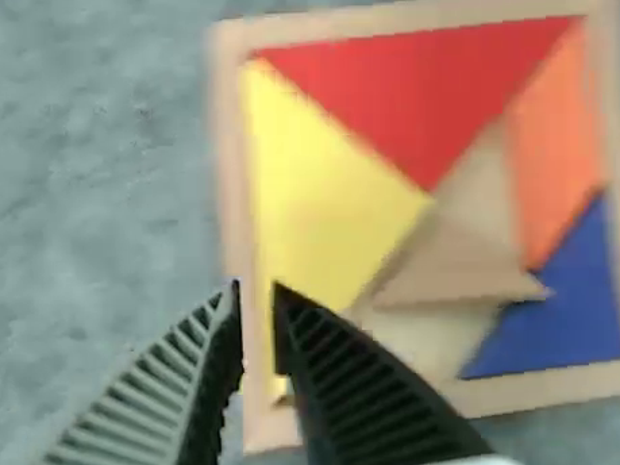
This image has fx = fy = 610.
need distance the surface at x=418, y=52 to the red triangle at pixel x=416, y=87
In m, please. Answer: 0.011 meters
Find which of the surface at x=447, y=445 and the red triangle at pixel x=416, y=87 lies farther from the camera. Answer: the red triangle at pixel x=416, y=87
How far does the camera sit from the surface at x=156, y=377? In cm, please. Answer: 9.9 centimeters
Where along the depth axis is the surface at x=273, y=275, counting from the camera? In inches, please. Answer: 6.8 inches
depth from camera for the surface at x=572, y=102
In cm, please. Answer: 17.9 centimeters
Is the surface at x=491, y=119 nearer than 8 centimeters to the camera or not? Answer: no
